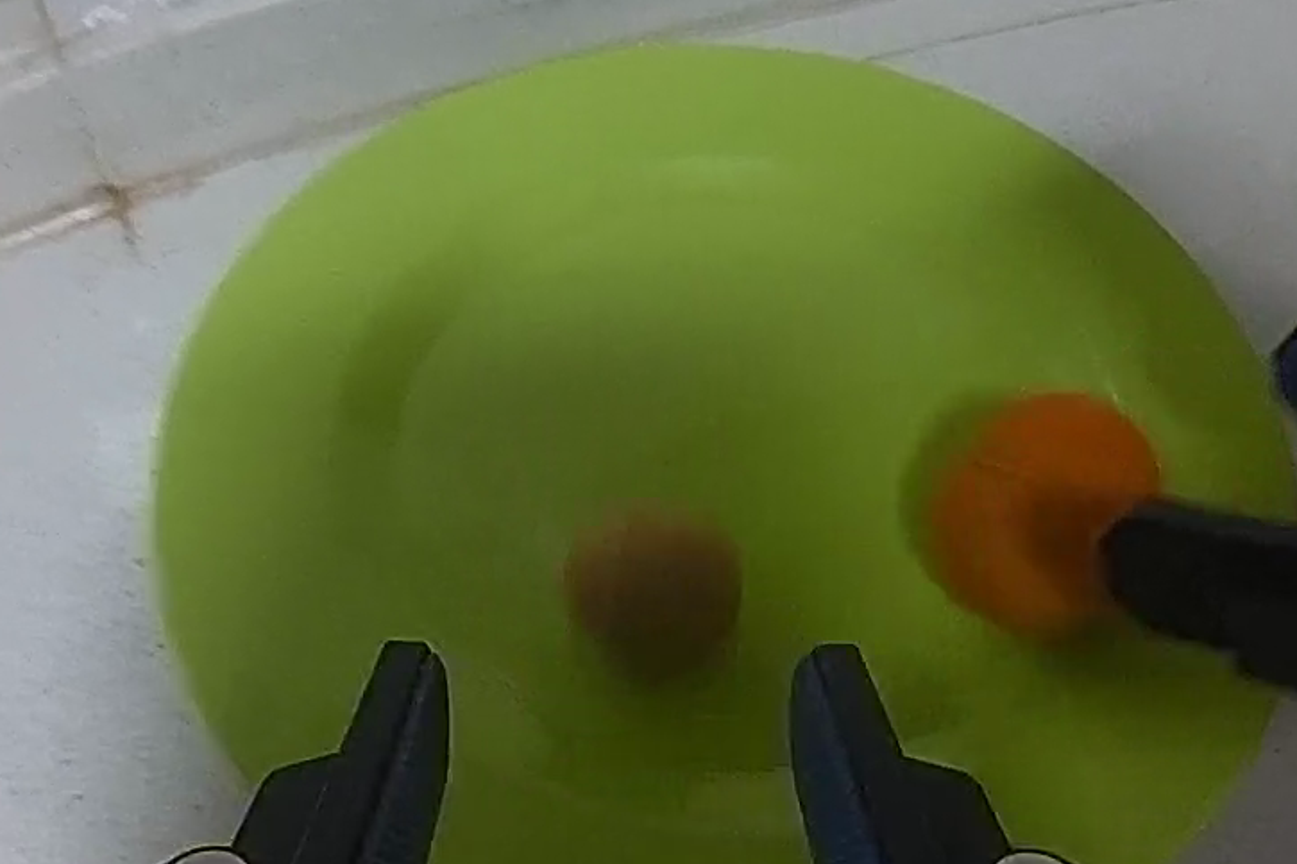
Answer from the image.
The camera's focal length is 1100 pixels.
### Please tell me the depth of the green plate as seen from the camera. Use inches. Just the number.
9.3

### Tell me how wide the small speckled brown fruit located at column 646, row 582 is. Use inches. Just the number.
1.1

### Compute the depth of the small speckled brown fruit located at column 646, row 582 in camera coordinates. Use inches. Just the number.
6.9

